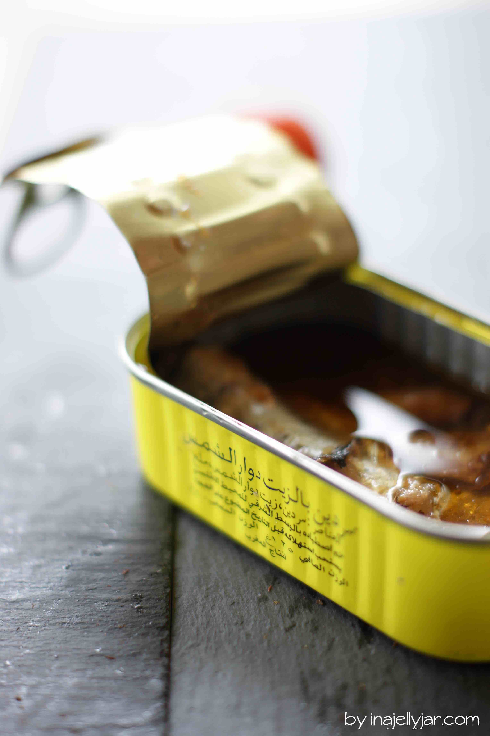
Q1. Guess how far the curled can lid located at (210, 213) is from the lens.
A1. It's about 235 millimetres away.

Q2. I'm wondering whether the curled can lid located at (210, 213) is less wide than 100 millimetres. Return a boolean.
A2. true

